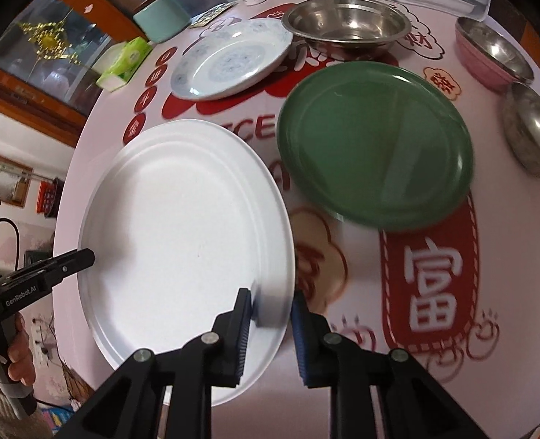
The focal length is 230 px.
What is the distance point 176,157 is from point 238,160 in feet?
0.20

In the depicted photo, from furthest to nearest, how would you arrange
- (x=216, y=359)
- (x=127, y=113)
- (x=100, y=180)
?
1. (x=127, y=113)
2. (x=100, y=180)
3. (x=216, y=359)

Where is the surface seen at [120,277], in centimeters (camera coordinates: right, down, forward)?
(-13.6, 5.0, 16.6)

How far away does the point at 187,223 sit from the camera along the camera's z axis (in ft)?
0.51

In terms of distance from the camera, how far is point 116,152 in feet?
0.98

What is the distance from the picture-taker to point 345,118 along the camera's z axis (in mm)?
180

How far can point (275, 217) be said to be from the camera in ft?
0.39

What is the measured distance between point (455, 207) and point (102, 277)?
30.7cm

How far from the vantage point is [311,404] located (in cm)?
13.9

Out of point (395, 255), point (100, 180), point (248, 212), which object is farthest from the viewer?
point (100, 180)

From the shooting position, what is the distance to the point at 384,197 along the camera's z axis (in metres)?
0.16

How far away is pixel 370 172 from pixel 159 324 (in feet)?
0.69

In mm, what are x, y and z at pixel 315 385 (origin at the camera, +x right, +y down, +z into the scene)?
(16, 58, 62)

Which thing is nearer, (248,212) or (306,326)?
(306,326)

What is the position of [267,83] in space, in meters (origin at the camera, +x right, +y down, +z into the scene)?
(-0.003, -0.160, 0.228)

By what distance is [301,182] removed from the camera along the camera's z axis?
0.17 meters

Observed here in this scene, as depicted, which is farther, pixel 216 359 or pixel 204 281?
pixel 204 281

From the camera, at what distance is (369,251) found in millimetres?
158

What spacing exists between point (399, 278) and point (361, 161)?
0.321 ft

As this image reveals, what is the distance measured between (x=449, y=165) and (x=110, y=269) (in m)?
0.32

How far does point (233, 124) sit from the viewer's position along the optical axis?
226 mm

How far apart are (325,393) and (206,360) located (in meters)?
0.14
